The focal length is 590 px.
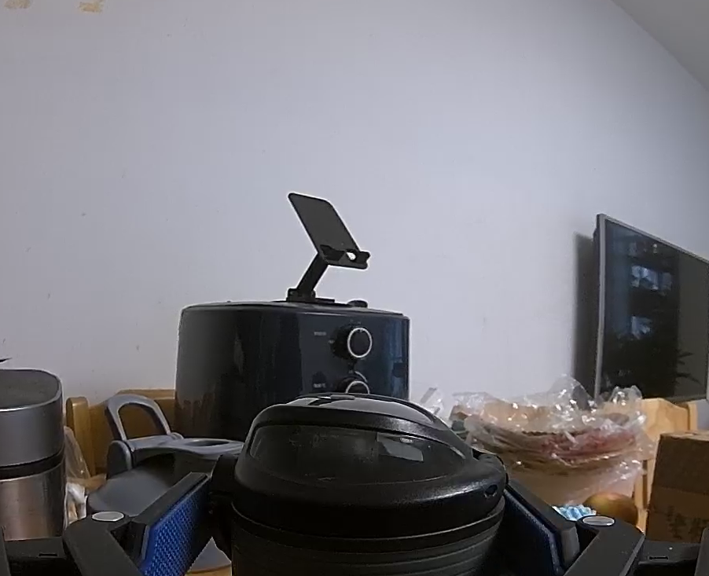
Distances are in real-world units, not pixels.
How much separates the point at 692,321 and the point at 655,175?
1.860ft

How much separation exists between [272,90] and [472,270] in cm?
62.7

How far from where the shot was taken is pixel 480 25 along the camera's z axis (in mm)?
1447

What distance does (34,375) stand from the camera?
0.514 metres

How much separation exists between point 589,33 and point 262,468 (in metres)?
2.088

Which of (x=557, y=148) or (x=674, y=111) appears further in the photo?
(x=674, y=111)

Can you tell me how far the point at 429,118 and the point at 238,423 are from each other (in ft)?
3.125

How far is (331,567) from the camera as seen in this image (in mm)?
104

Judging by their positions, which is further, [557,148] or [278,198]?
[557,148]

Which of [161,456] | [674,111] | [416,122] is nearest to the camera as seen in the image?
[161,456]

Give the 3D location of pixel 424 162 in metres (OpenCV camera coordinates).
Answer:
(0.158, -0.288, 1.308)

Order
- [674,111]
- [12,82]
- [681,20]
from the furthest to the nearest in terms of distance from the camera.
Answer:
1. [674,111]
2. [681,20]
3. [12,82]

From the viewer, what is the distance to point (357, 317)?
0.624 metres

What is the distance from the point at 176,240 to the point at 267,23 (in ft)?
1.587

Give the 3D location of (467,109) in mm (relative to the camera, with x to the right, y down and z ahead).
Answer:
(277, -448, 1397)

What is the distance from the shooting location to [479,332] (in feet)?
4.573

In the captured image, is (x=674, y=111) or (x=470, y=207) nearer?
(x=470, y=207)

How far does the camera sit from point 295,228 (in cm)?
110.9

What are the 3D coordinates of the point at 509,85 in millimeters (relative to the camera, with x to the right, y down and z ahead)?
(419, -561, 1499)

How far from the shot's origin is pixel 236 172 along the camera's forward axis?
41.03 inches

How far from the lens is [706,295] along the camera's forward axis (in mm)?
2053

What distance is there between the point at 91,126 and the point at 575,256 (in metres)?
1.332

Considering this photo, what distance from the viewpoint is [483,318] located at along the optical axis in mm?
1404
